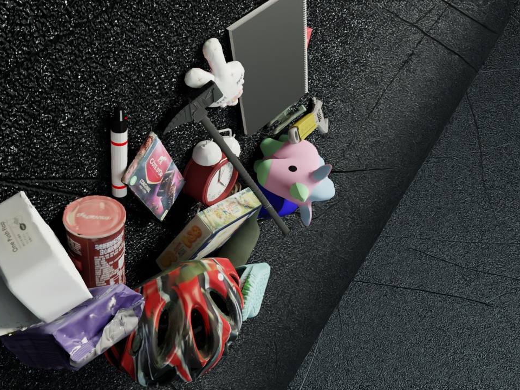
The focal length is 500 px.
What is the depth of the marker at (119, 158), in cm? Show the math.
Edges: (119, 105), (119, 198)
Physical size parallel to the image plane ≈ 11.3 cm
Size in the image = 198 - 105 = 93 px
Depth = focal length * physical size / size in the image = 500 * 11.3 / 93 = 60.8 cm
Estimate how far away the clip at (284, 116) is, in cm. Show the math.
Edges: (270, 133), (305, 106)
Physical size parallel to the image plane ≈ 8.2 cm
Size in the image = sqrt((305 - 270)^2 + (133 - 106)^2) = 44 px
Depth = focal length * physical size / size in the image = 500 * 8.2 / 44 = 93.2 cm
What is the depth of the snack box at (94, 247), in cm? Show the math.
Edges: (92, 195), (92, 288)
Physical size parallel to the image plane ≈ 11.5 cm
Size in the image = 288 - 195 = 93 px
Depth = focal length * physical size / size in the image = 500 * 11.5 / 93 = 61.8 cm
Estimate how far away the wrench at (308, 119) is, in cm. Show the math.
Edges: (287, 133), (328, 119)
Physical size parallel to the image plane ≈ 8.5 cm
Size in the image = sqrt((328 - 287)^2 + (133 - 119)^2) = 43 px
Depth = focal length * physical size / size in the image = 500 * 8.5 / 43 = 98.8 cm
